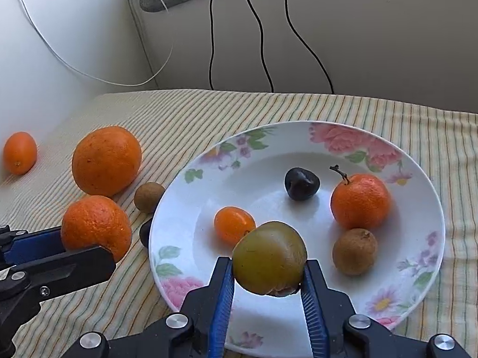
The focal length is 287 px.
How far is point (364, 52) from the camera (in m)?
0.393
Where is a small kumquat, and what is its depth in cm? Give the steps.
Location: (234, 224)
Opposite edges: (216, 237), (245, 211)
Size in pixels = √((245 - 216)² + (237 - 211)²) = 39 px
Physical size ≈ 2.6 cm
Depth = focal length × physical size / size in pixels = 287 × 2.6 / 39 = 19.1 cm
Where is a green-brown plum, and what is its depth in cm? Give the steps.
Location: (269, 258)
Opposite edges: (232, 254), (306, 261)
Size in pixels = √((306 - 232)² + (261 - 254)²) = 74 px
Physical size ≈ 3.0 cm
Depth = focal length × physical size / size in pixels = 287 × 3.0 / 74 = 11.6 cm
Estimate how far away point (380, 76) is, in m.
0.411
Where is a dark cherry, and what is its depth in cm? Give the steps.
Location: (301, 184)
Opposite edges: (287, 171), (313, 196)
Size in pixels = √((313 - 287)² + (196 - 171)²) = 36 px
Physical size ≈ 2.5 cm
Depth = focal length × physical size / size in pixels = 287 × 2.5 / 36 = 19.9 cm
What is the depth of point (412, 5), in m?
0.303
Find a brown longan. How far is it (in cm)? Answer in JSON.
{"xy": [355, 251], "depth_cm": 14.3}
